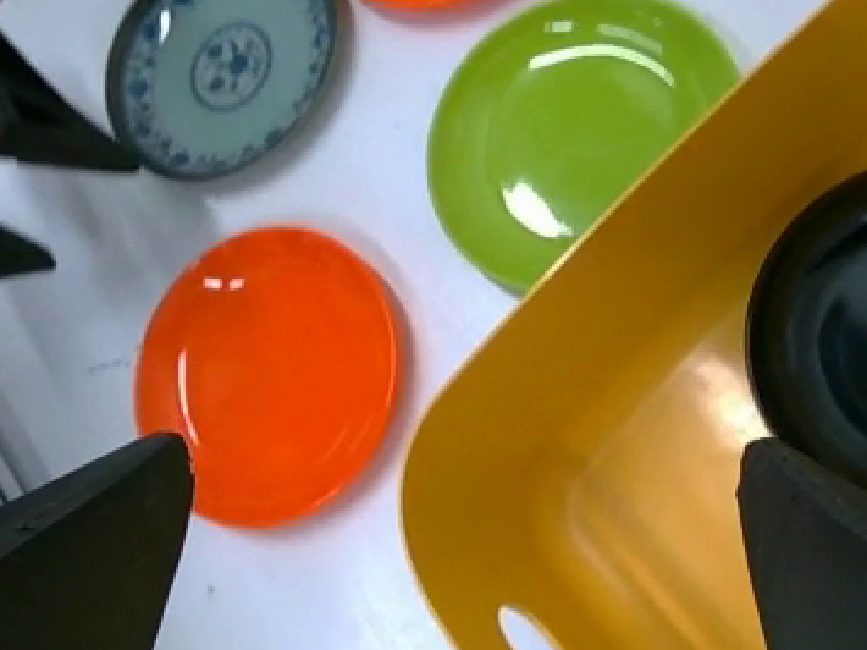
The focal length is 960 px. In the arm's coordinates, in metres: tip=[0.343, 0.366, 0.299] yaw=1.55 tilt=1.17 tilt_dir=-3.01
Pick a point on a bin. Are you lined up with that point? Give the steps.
Bin: pixel (672, 563)
Spot straight below the gripper: (711, 545)
Error right in the picture ≈ -0.016 m
Error up in the picture ≈ -0.006 m
Picture right, in the arm's axes = (cos(yaw), sin(yaw)) = (cos(1.55), sin(1.55)) = (0.021, 1.000)
Picture up, in the arm's axes = (-sin(yaw), cos(yaw)) = (-1.000, 0.021)
Move = error right × picture right + error up × picture up = -0.016 × (0.021, 1.000) + (-0.006) × (-1.000, 0.021) = (0.006, -0.016) m
Goal = tip + move = (0.343, 0.366) + (0.006, -0.016) = (0.349, 0.350) m
Length of the move = √(0.006² + (-0.016)²) = 0.017 m
Lined up (within 0.02 m)? 0.017 < 0.02, so yes
